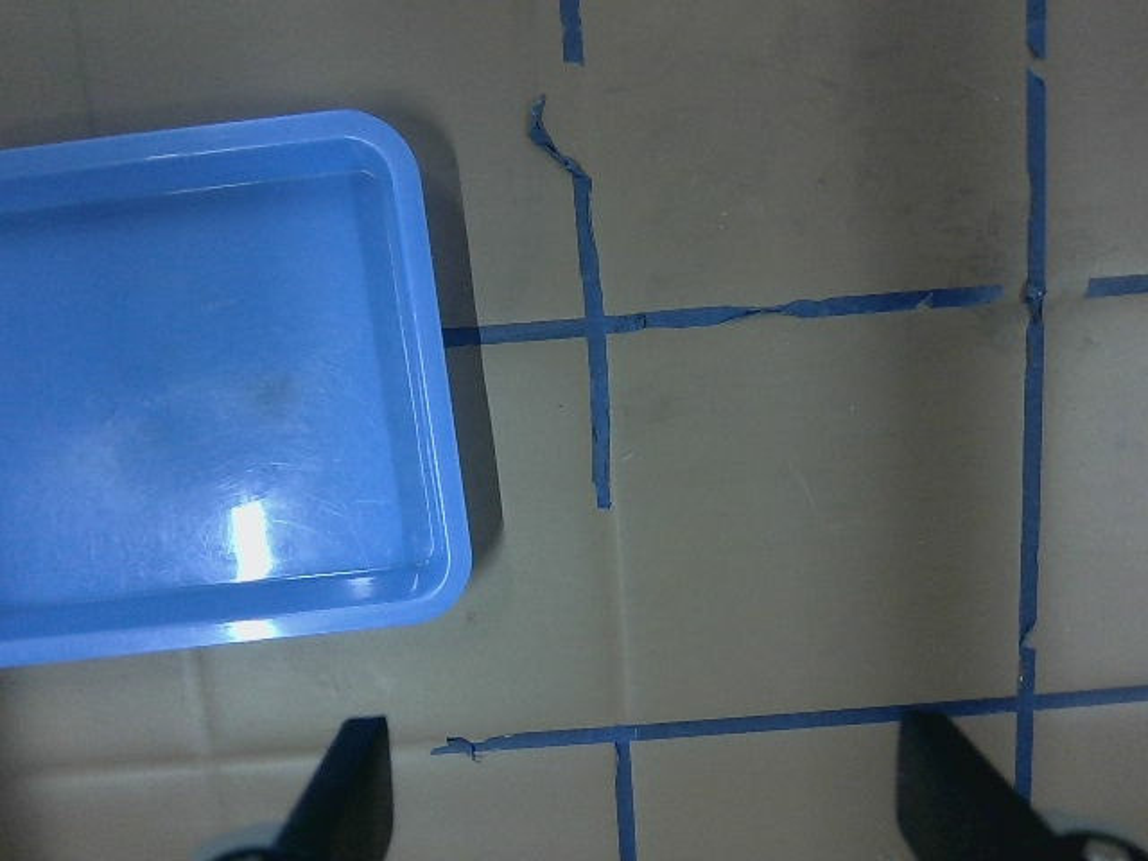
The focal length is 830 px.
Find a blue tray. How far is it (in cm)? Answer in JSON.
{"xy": [228, 452], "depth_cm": 46.4}
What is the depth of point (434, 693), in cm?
49.1
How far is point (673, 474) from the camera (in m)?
0.467
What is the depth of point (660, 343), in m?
0.454
